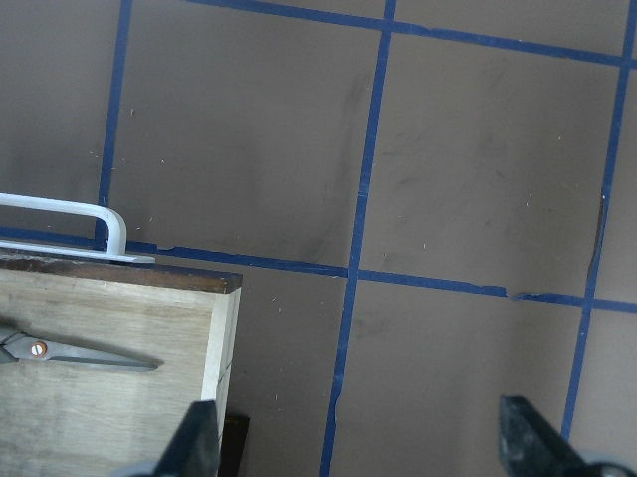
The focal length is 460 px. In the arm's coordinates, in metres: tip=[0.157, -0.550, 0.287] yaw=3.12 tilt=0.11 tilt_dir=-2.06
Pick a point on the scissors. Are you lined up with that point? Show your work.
Scissors: pixel (18, 345)
Spot straight below the gripper: (320, 298)
Offset right in the image ~ -0.214 m
Offset up in the image ~ -0.011 m
Image right, in the arm's axes = (cos(yaw), sin(yaw)) = (cos(3.12), sin(3.12)) = (-1.000, 0.022)
Image up, in the arm's axes = (-sin(yaw), cos(yaw)) = (-0.022, -1.000)
Move = offset right * image right + offset up * image up = -0.214 * (-1.000, 0.022) + (-0.011) * (-0.022, -1.000) = (0.214, 0.006) m
Target = tip + move = (0.157, -0.550) + (0.214, 0.006) = (0.371, -0.544) m
Distance to move = sqrt(0.214**2 + 0.006**2) = 0.214 m
Lined up (within 0.02 m)? 0.214 >= 0.02, so no
